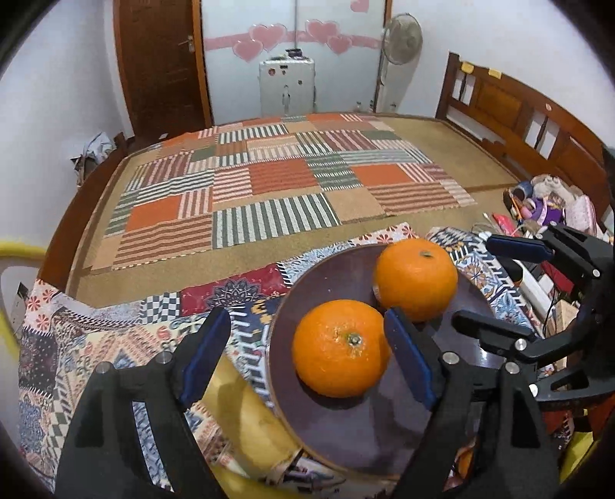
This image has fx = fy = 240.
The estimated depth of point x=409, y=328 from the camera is 9cm.
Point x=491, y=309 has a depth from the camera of 16cm.
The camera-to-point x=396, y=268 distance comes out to 16cm.
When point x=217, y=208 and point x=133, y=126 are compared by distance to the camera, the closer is point x=217, y=208.
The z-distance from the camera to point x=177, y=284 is 42cm.
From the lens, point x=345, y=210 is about 57cm away.
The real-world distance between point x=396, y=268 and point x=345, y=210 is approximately 42cm.
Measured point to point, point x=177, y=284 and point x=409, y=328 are 45cm apart.
